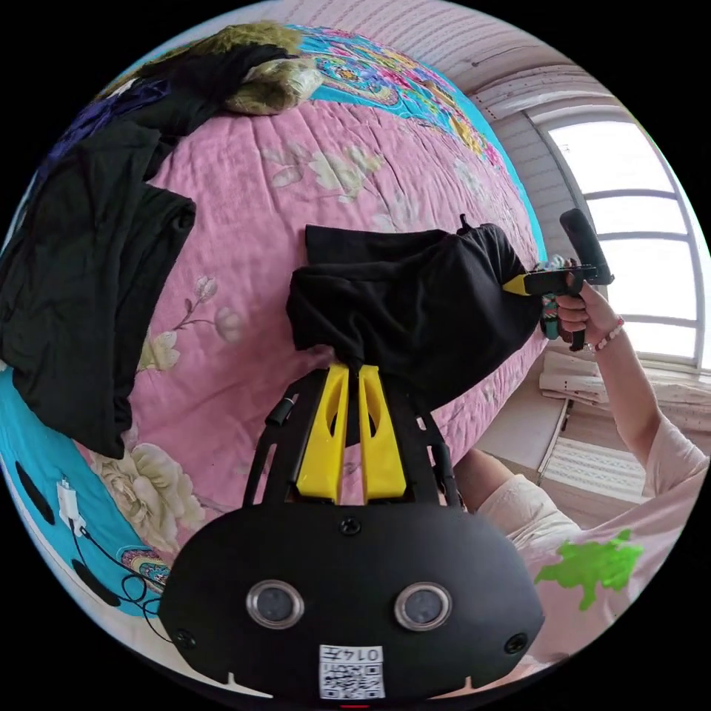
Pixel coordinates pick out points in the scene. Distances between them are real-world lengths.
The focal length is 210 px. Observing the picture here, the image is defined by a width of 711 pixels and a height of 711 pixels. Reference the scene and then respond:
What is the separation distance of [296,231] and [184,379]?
0.712ft

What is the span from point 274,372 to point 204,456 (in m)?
0.136

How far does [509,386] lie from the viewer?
0.565m

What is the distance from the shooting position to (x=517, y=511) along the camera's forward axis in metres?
0.357

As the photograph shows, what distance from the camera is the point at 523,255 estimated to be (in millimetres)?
623

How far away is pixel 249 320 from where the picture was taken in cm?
21.0

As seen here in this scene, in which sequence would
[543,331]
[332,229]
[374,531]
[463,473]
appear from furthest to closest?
1. [543,331]
2. [463,473]
3. [332,229]
4. [374,531]

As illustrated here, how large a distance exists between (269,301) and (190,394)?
138mm

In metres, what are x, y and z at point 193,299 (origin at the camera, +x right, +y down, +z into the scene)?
(-0.174, -0.066, 0.174)

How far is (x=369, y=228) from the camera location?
0.898 feet

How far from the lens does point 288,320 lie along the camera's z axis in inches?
9.11

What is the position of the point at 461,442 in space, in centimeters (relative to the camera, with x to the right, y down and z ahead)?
(24.7, 19.0, 43.6)

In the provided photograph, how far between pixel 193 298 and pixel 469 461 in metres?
0.751

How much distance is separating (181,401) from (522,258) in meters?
1.054

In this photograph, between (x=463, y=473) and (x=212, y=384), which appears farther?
(x=463, y=473)

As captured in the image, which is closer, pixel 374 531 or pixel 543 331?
pixel 374 531

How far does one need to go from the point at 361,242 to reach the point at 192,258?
206 millimetres

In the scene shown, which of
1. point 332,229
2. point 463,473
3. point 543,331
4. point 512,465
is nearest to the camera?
point 332,229

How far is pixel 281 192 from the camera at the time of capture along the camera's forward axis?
0.204 m

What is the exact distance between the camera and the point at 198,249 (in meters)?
0.167

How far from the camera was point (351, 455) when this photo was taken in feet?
0.878

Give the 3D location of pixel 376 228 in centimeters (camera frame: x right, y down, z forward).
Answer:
(2.9, -20.6, 28.2)

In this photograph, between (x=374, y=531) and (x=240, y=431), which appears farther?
(x=240, y=431)
